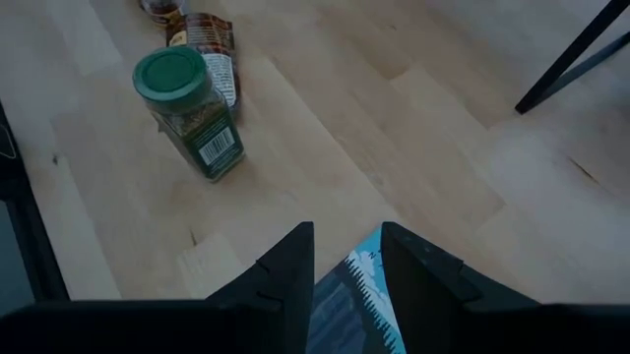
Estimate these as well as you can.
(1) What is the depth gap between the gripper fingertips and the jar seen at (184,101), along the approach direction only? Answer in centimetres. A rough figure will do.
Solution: Around 10 cm forward.
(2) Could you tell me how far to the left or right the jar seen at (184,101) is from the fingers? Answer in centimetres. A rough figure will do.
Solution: It's 9 cm left.
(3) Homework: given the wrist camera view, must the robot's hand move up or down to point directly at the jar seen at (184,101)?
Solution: Up in the wrist-cam view.
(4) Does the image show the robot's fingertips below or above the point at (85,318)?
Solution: The robot's fingertips appear above the point at (85,318) in the image.
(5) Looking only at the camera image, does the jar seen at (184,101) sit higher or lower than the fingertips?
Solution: In the camera image, the jar seen at (184,101) appears higher than the fingertips.
